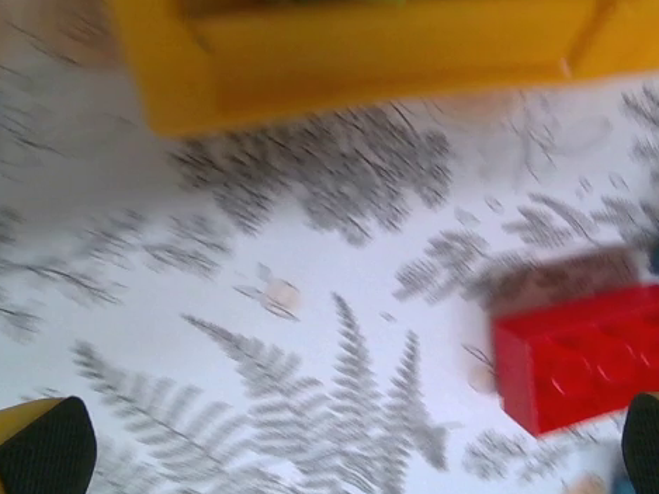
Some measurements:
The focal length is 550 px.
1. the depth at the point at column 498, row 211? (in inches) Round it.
7 inches
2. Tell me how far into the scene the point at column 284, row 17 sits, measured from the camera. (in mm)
104 millimetres
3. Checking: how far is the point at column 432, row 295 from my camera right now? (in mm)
173 millimetres
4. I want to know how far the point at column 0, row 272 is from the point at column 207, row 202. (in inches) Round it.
2 inches
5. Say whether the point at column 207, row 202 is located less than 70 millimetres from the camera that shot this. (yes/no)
no
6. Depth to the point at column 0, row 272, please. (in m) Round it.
0.14 metres
